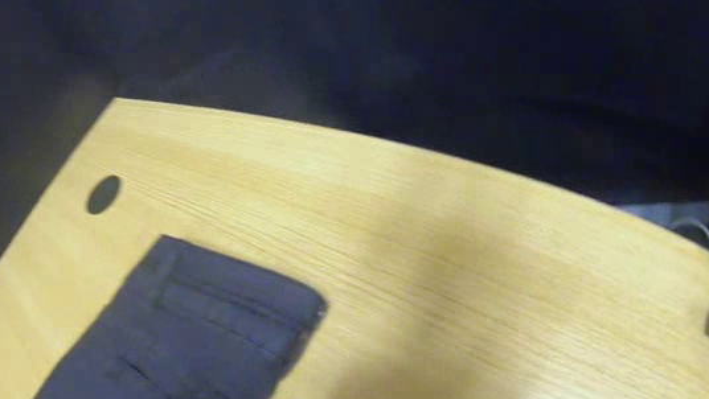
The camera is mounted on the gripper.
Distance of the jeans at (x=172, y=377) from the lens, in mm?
Around 243mm.

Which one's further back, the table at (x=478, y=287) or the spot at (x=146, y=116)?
The spot at (x=146, y=116).

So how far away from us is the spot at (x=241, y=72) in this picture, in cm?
Around 64.1cm.

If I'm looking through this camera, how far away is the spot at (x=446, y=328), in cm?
Around 22.9cm.

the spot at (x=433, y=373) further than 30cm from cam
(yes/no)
No.

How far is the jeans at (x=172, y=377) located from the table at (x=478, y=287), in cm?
Around 20.9cm.

